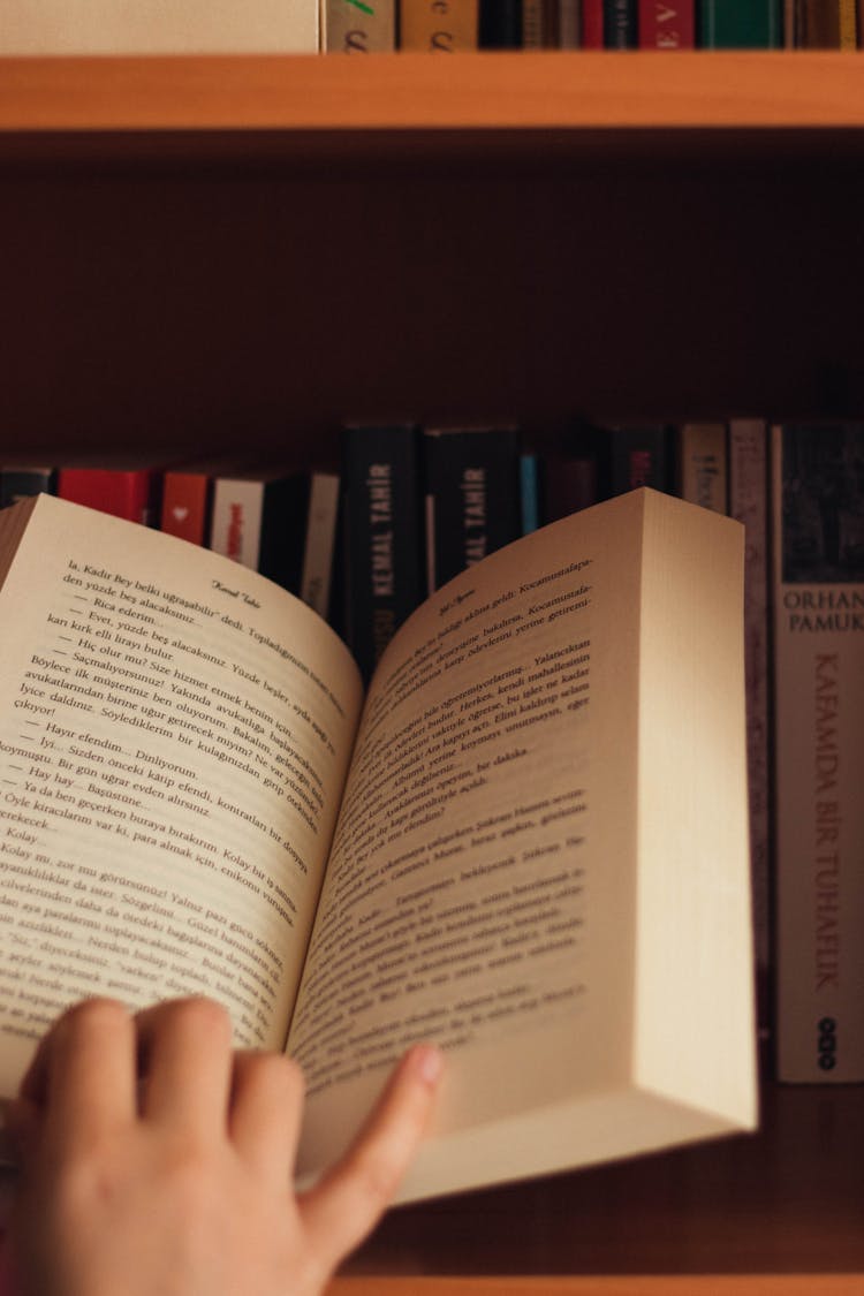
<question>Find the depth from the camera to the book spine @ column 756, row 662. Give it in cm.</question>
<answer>approximately 60.3 cm</answer>
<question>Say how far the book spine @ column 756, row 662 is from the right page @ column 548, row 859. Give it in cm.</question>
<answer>approximately 15.3 cm</answer>
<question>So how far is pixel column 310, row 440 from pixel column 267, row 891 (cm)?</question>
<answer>approximately 28.9 cm</answer>
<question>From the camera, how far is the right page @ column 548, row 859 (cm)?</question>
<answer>approximately 47.9 cm</answer>
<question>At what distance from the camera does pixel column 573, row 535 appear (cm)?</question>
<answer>approximately 54.2 cm</answer>
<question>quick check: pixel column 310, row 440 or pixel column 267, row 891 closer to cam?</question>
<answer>pixel column 267, row 891</answer>
